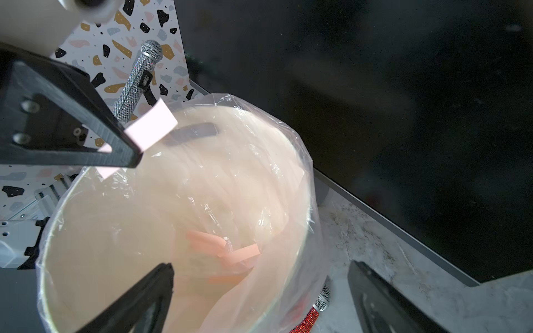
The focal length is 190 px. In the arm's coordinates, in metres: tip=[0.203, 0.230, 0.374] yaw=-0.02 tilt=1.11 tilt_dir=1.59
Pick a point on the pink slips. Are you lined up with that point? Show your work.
Pink slips: at (240, 253)
Where the gripper would land if lowered vertically: (269, 287)
Gap right in the picture ≈ -0.066 m
Gap up in the picture ≈ 0.073 m
Picture right, in the arm's axes = (cos(yaw), sin(yaw)) = (cos(-0.02), sin(-0.02)) = (1.000, -0.020)
Picture up, in the arm's axes = (-sin(yaw), cos(yaw)) = (0.020, 1.000)
Move = gap right × picture right + gap up × picture up = -0.066 × (1.000, -0.020) + 0.073 × (0.020, 1.000) = (-0.065, 0.074) m
Goal = tip + move = (0.203, 0.230) + (-0.065, 0.074) = (0.138, 0.304) m
Length of the move = √((-0.065)² + 0.074²) = 0.098 m
Lined up (within 0.02 m)? 0.098 ≥ 0.02, so no
